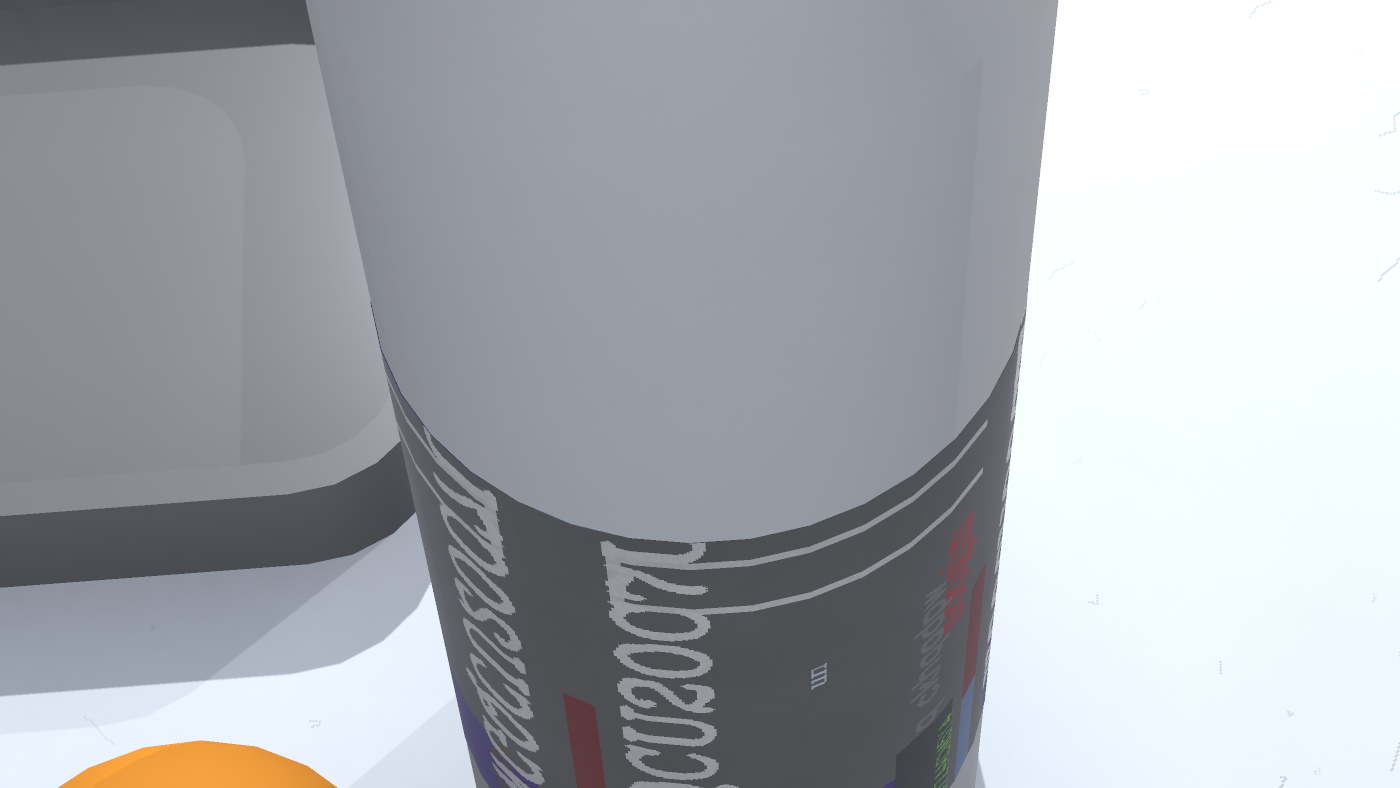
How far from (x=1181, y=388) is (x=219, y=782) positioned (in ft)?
0.679

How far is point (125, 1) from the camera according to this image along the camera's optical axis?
24.78 inches

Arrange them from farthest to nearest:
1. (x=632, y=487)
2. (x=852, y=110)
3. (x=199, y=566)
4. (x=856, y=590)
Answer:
1. (x=199, y=566)
2. (x=856, y=590)
3. (x=632, y=487)
4. (x=852, y=110)

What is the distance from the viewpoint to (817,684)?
419mm

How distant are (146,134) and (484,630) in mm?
216

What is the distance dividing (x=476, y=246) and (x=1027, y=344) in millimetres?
258

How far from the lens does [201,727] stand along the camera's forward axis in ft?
1.777

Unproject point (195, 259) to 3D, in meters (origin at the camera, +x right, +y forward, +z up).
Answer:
(-0.099, 0.593, 0.026)

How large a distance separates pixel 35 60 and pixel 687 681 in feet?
0.890

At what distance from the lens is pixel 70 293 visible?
590 mm

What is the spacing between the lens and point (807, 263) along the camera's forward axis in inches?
13.10

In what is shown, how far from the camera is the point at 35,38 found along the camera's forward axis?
0.625 m

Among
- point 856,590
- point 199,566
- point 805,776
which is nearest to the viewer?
point 856,590

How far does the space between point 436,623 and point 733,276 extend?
0.232m

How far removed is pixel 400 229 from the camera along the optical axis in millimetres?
349

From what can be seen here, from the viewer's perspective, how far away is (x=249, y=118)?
61.2 centimetres

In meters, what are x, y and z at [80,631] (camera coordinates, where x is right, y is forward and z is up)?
(-0.113, 0.553, -0.043)

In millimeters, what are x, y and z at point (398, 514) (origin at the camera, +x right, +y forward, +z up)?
(-56, 559, -22)

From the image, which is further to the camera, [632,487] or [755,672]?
[755,672]

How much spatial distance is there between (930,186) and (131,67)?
0.323 metres

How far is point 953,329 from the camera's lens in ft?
1.194

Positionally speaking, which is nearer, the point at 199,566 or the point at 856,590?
the point at 856,590
